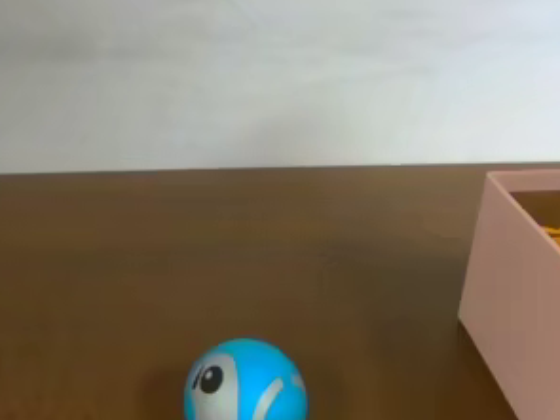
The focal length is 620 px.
[request] I'd like to know the distance between the point at <522, 97> and the point at <88, 229>. Give it in cm.
[reply] 43.0 centimetres
[request] What's the depth to the point at <283, 398>, in cm?
[reply] 27.8 centimetres
[request] Could you estimate how far the point at <236, 413> is from the camera, in cm?
[reply] 26.9 centimetres
[request] Distance of the point at <232, 303> relative to the point at <261, 308>, in cm?
[reply] 2.1 centimetres
